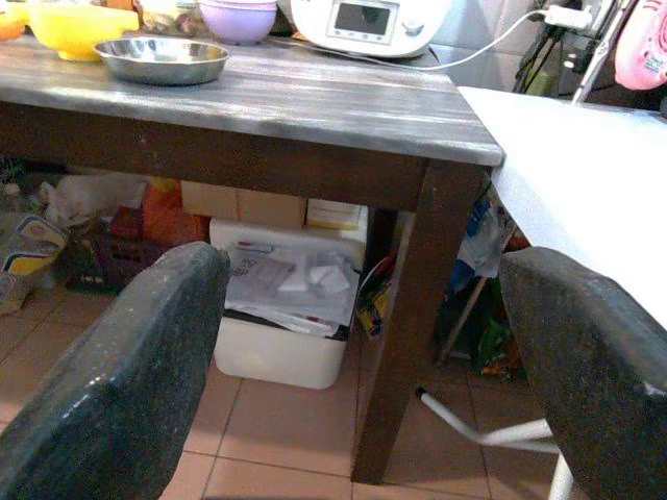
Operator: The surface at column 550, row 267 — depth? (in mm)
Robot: 84 mm
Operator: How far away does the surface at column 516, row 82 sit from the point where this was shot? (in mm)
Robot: 967 mm
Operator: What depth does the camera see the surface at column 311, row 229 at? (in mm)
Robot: 1060 mm
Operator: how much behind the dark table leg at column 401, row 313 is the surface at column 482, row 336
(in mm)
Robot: 439 mm
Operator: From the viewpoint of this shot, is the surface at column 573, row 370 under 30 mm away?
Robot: No
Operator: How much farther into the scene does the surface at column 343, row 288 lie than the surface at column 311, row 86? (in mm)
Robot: 365 mm
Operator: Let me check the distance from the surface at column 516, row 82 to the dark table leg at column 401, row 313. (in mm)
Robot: 691 mm
